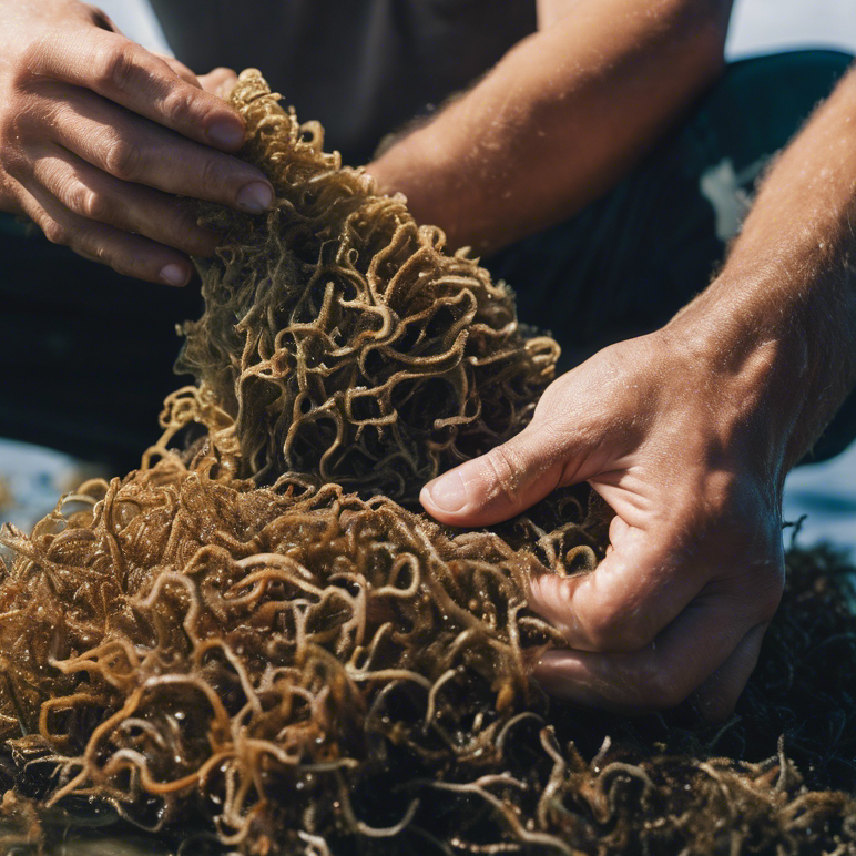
The span of the clump of sea moss seen at <352, 328> from edge to edge is 123 mm.
